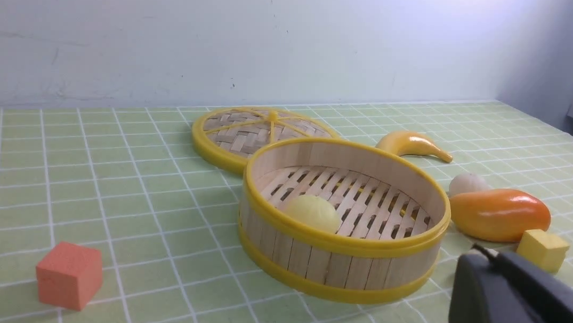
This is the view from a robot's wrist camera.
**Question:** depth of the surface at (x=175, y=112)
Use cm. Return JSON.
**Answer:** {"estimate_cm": 77.4}

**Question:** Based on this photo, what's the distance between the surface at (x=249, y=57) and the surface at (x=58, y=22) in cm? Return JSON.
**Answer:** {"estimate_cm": 29.2}

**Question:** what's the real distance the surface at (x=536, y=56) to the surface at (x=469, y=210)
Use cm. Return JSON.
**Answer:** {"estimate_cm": 77.5}

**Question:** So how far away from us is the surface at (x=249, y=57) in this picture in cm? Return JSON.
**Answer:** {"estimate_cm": 82.7}

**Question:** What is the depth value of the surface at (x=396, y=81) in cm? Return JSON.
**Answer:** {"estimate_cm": 99.8}

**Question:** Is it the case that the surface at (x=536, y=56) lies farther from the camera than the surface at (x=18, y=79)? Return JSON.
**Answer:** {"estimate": true}

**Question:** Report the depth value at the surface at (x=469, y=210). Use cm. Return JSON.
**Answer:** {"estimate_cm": 55.2}

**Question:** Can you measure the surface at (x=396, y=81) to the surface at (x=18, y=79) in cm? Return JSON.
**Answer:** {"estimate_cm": 67.8}

